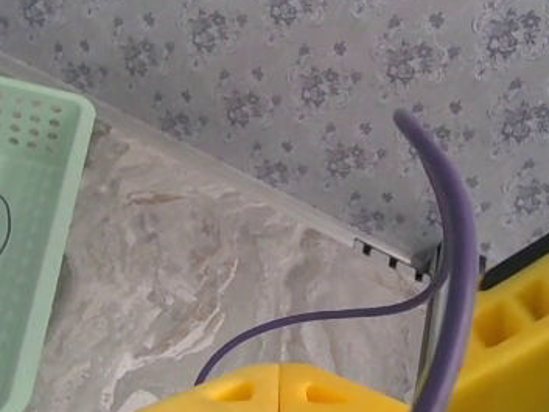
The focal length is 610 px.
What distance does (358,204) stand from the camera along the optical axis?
2.139 ft

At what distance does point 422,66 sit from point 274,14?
0.14 m

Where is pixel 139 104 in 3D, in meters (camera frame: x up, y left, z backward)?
(0.108, 0.144, -0.643)

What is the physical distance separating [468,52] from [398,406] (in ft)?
1.55

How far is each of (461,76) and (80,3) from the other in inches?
14.30

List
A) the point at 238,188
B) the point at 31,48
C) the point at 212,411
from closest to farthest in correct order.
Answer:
the point at 212,411, the point at 238,188, the point at 31,48

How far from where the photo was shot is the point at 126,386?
436mm

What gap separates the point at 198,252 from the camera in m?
0.53

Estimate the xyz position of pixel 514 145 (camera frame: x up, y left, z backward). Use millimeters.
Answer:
(55, -216, -550)

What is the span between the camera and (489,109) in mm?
532

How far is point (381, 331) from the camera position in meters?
0.54

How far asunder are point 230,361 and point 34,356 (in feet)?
0.55

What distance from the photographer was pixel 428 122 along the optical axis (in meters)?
0.56

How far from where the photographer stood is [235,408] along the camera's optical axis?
0.08 meters

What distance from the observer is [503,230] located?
2.037 ft

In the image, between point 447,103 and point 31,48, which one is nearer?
point 447,103

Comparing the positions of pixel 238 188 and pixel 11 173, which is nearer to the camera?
pixel 11 173

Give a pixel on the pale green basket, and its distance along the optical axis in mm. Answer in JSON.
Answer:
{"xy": [52, 246], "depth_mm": 387}
